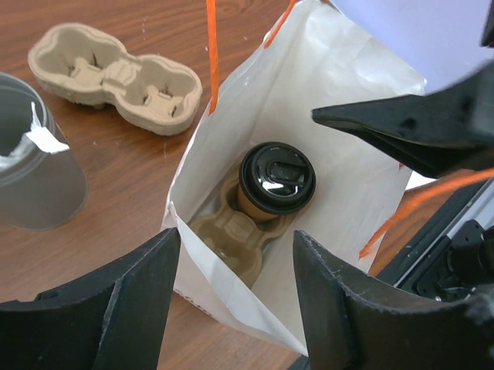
1. distance left right from fingers to the takeout coffee located at x=276, y=176?
Right by 3.7 cm.
2. lateral offset of the white paper bag located at x=321, y=62 from the gripper fingers?
Right by 7.2 cm.
3. How much more forward travel do the fingers need to be level with the white paper bag located at x=321, y=62?
18.1 cm.
